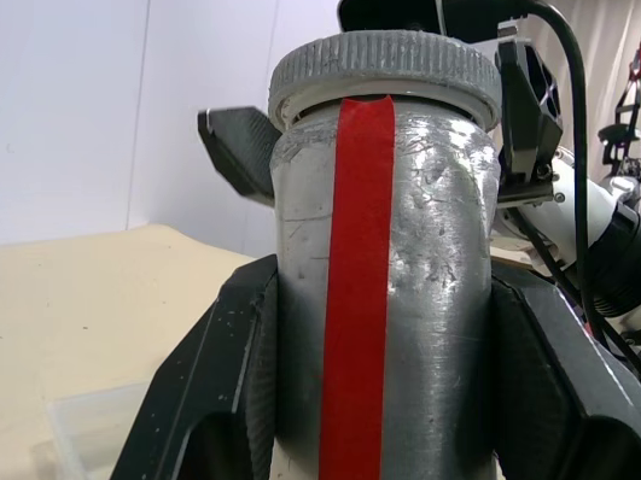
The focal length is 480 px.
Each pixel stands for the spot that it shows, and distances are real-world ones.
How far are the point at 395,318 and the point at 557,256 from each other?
9.10 inches

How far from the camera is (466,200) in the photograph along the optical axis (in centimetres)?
8.1

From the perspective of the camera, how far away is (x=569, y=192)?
0.252 m

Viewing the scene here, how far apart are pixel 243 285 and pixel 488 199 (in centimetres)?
4.7

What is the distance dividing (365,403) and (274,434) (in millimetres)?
19

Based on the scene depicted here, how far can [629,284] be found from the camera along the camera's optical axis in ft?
0.847

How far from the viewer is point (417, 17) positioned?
0.629ft

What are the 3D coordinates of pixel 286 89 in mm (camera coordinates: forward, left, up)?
(92, 6, 29)

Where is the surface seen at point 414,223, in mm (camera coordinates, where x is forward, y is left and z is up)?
(76, -15, 3)

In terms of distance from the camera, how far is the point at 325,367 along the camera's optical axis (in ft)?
0.235

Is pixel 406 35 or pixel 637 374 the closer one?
pixel 406 35

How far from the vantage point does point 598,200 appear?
255 millimetres

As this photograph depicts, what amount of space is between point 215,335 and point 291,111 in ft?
0.158

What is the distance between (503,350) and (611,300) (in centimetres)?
23.6

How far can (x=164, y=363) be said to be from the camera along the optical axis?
6.7 centimetres

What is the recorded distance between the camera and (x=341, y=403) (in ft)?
0.230

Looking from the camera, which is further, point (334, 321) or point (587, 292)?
point (587, 292)

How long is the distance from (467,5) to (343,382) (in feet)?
0.559

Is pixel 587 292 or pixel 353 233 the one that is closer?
pixel 353 233

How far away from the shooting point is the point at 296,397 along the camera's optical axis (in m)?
0.078

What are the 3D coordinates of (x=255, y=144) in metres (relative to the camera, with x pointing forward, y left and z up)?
(0.136, 0.018, 0.027)
